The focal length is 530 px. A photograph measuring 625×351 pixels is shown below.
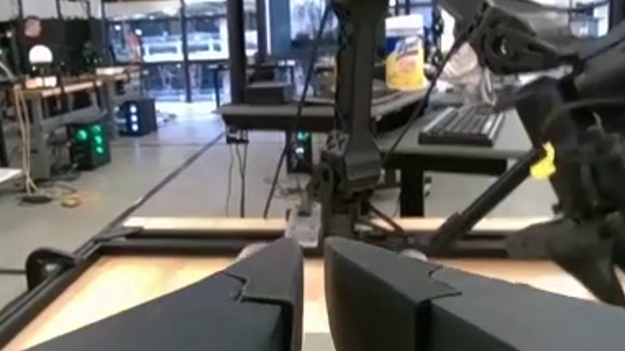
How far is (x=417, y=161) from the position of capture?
1172 mm

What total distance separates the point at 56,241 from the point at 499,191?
2774 mm

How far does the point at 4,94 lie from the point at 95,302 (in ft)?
12.643

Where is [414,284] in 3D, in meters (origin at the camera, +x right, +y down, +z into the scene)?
(0.013, 0.015, 0.073)

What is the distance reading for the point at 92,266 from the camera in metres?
0.740

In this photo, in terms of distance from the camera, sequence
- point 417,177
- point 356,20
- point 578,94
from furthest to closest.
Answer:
point 417,177 > point 356,20 > point 578,94

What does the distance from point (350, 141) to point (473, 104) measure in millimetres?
882

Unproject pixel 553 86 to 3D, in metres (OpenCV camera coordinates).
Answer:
(0.206, -0.077, 0.477)

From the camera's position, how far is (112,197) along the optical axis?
3.662m

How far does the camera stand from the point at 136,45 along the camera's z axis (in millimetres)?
4832

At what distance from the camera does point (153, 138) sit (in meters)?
5.142

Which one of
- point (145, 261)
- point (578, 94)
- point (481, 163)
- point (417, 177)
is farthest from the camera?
point (417, 177)

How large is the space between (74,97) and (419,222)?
173.76 inches

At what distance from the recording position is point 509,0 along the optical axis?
1.714 ft

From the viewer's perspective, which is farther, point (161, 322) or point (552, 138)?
point (552, 138)

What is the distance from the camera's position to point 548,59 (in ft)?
1.522

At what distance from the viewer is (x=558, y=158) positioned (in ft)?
1.560

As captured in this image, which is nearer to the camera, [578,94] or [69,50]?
[578,94]

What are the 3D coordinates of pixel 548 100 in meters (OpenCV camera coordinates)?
(0.202, -0.065, 0.478)

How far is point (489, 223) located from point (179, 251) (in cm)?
47.3

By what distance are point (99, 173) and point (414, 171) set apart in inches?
145.67

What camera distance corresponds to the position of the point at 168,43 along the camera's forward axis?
4.832 metres

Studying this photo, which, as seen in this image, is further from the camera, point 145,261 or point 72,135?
point 72,135
